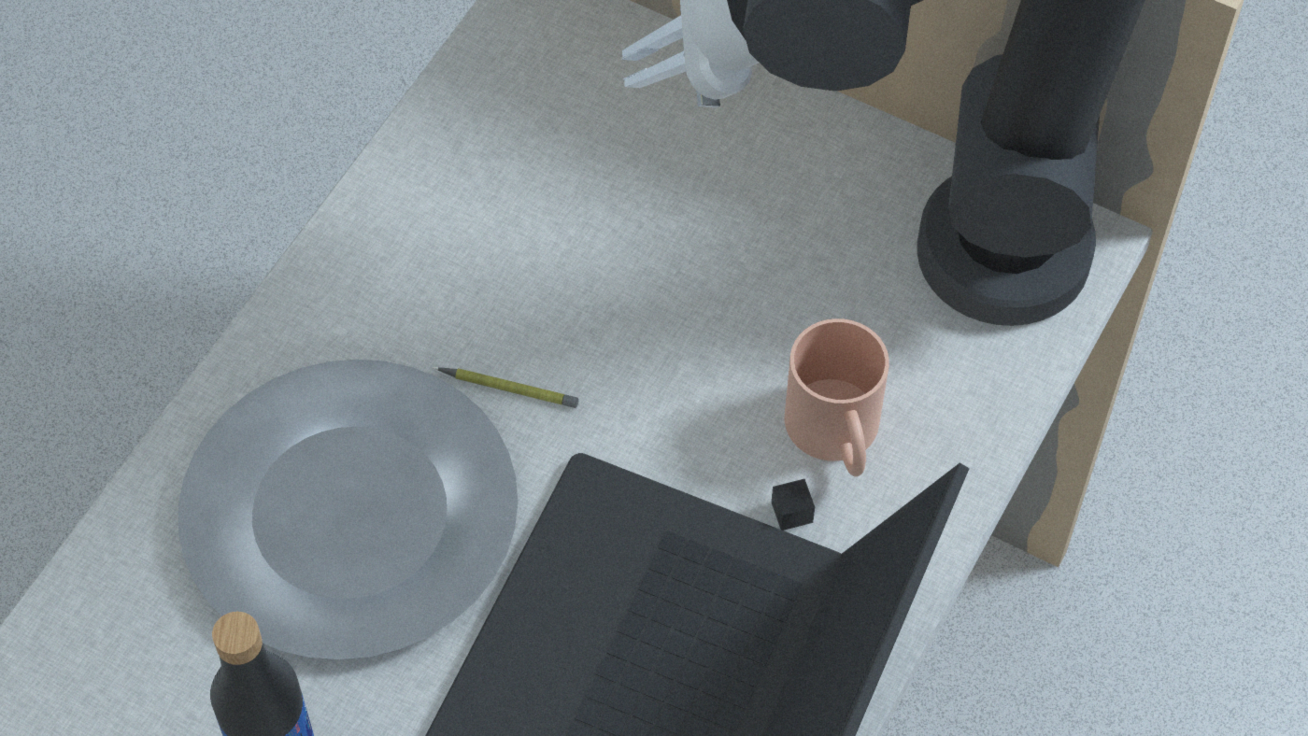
(1) Between the point at x=403, y=590 and the block near x=792, y=504, how far is it (metres)? Answer in JSON.
Solution: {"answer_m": 0.30}
(2) Could you tell me how far apart the bottle near x=254, y=684 and the pen near x=511, y=387 really are (metres)? Answer in JSON.
Solution: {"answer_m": 0.40}
(3) Guess how far the block near x=792, y=504 is from the lens. [metres] Answer in JSON.
Solution: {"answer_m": 1.89}
(4) Is the mug near x=836, y=375 more than 4m from where the picture was taken? Answer in JSON.
Solution: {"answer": false}
(5) Which object has the greater depth, the bottle near x=254, y=684 or the pen near x=511, y=387? Answer in JSON.
Solution: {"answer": "pen"}
